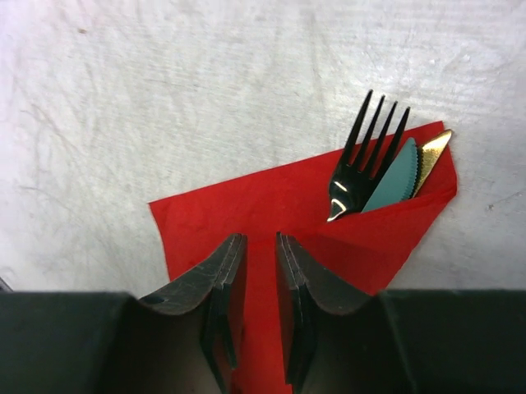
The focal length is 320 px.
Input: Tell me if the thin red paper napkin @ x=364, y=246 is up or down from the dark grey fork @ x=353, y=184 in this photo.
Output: down
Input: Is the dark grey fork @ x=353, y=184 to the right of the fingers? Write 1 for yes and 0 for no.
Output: 1
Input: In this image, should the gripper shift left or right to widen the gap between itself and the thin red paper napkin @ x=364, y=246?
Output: left
